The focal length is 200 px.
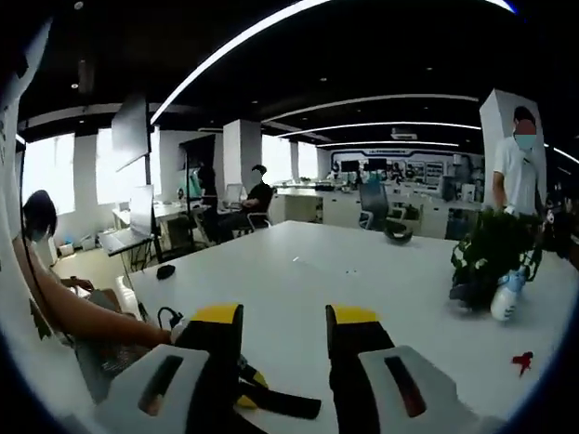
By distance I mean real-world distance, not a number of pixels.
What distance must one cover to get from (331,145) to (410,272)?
5286mm

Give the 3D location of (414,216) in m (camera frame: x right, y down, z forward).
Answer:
(1.842, -0.012, 2.480)

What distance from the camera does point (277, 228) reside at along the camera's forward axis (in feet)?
4.443

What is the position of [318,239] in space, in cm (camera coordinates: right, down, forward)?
(16.2, 12.5, 109.0)

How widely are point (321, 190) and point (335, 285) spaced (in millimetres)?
3443

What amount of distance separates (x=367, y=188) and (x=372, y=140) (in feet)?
11.120

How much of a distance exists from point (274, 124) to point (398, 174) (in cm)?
376.9

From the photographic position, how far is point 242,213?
278.1 centimetres

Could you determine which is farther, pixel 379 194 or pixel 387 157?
pixel 387 157

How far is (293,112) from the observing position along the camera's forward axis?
14.102 feet

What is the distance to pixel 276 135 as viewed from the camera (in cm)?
548.5

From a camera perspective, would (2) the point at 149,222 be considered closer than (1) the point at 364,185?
Yes

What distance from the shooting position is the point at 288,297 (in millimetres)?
557

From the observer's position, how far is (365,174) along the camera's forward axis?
14.599 feet

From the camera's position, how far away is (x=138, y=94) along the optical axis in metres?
0.572

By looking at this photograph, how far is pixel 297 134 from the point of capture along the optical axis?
5.401 metres

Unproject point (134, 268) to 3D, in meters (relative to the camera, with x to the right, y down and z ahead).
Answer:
(-2.219, 0.740, 2.088)

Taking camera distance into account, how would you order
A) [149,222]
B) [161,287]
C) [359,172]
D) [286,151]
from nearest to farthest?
[161,287]
[149,222]
[359,172]
[286,151]

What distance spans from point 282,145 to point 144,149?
17.595ft

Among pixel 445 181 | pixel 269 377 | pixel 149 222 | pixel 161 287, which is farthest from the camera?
pixel 445 181

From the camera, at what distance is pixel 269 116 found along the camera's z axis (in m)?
4.582

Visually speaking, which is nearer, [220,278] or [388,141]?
[220,278]

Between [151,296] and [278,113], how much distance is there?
4862 mm
